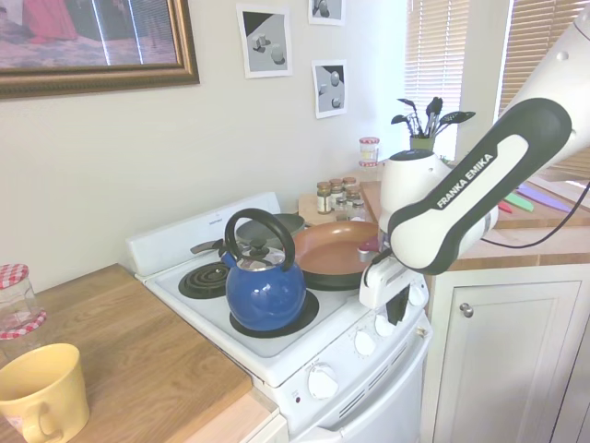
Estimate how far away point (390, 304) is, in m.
0.695
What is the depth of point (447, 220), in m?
0.427
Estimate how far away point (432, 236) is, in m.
0.442
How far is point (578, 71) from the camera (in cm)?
33.2
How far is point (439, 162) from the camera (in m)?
0.536
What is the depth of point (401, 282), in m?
0.647
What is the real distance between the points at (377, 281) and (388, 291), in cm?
4.9
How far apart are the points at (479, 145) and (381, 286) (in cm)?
29.0
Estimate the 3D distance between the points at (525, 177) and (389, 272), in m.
0.277
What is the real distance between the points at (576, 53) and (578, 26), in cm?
3.5
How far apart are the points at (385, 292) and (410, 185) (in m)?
0.191
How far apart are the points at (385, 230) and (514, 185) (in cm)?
24.7
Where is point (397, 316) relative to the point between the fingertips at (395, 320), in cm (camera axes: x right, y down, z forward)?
-0.4, -1.6, -2.7
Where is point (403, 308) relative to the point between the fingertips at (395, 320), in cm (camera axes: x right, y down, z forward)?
0.9, -2.9, -2.0
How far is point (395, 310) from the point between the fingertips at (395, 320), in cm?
4.5
